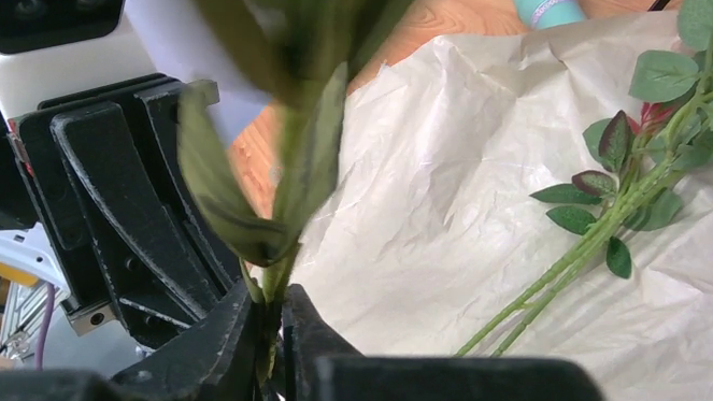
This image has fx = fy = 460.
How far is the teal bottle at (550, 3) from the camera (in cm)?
38.8
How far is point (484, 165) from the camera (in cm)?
37.8
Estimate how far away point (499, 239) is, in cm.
34.7
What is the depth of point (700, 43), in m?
0.26
